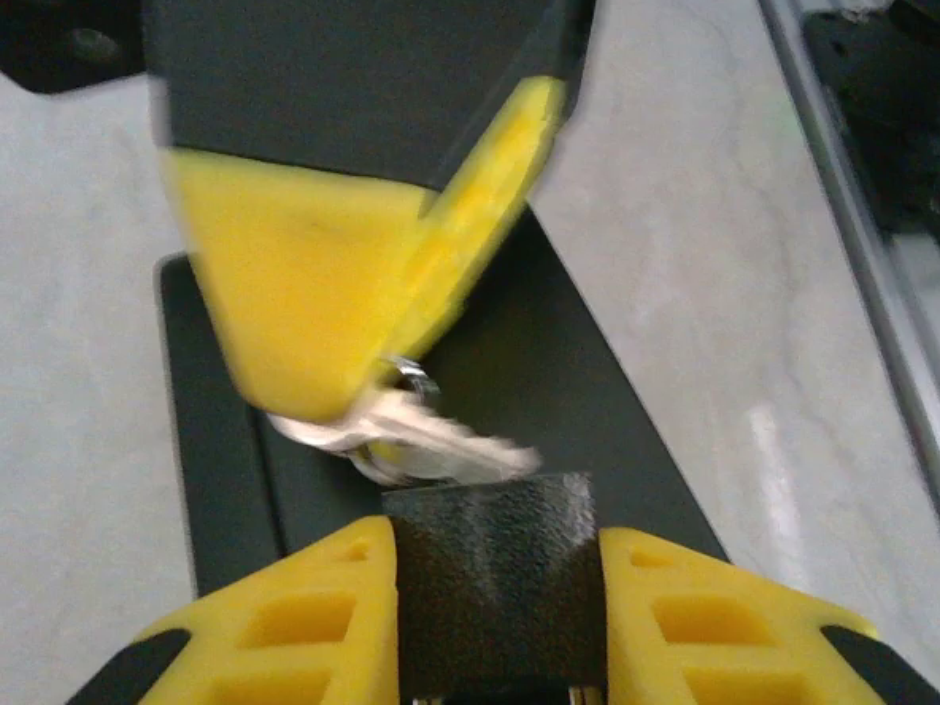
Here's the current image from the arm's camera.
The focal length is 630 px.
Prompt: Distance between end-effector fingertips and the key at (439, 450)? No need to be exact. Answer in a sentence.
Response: The gap from the gripper tips to the key at (439, 450) is around 2 cm.

